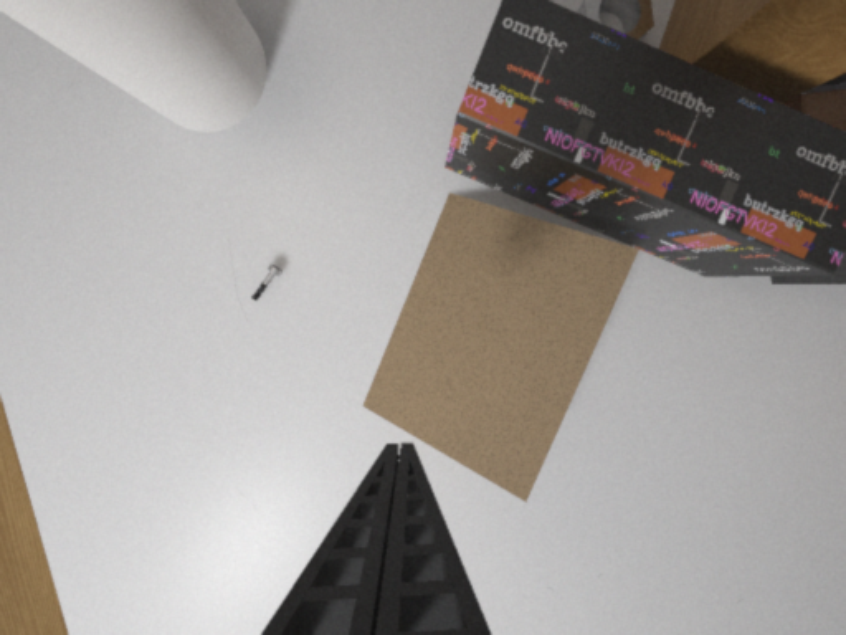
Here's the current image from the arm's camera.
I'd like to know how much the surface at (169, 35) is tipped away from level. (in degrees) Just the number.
90
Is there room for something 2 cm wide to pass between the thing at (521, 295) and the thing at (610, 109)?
no
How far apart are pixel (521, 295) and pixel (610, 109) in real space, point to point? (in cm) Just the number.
9
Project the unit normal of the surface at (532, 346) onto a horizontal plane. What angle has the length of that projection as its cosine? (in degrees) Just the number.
64
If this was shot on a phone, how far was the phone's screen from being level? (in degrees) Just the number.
5
